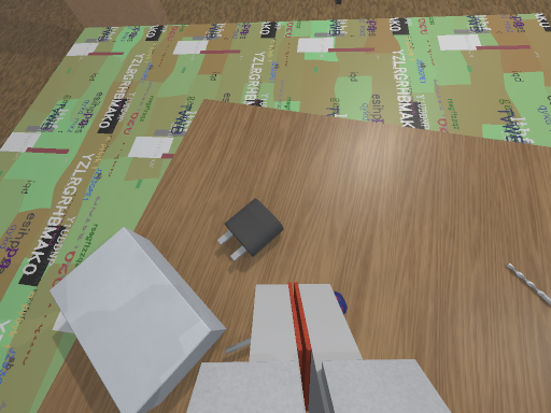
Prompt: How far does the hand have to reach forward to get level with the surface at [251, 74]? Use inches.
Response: 12.4 inches or so.

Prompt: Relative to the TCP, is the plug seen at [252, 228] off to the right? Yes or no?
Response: No

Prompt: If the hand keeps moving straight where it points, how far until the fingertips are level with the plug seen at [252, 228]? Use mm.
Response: Roughly 137 millimetres.

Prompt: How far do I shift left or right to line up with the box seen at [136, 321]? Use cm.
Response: Estimate: 11.4 centimetres left.

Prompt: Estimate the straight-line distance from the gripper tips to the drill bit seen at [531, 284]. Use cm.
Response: Roughly 24.4 centimetres.

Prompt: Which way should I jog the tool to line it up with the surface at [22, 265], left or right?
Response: Easy: left.

